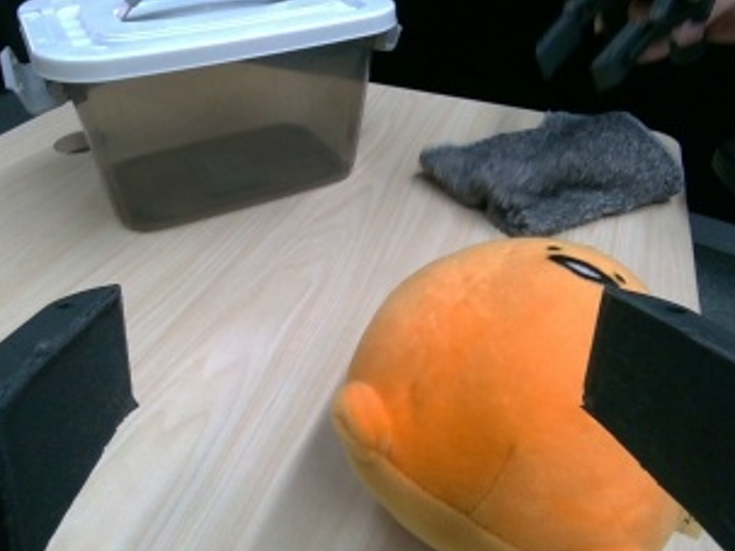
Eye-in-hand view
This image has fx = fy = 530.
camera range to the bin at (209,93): 0.323 metres.
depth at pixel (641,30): 0.345 metres.
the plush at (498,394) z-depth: 0.169 metres.
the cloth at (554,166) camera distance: 0.405 metres.
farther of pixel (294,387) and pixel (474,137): Pixel (474,137).
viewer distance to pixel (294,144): 0.385 metres.
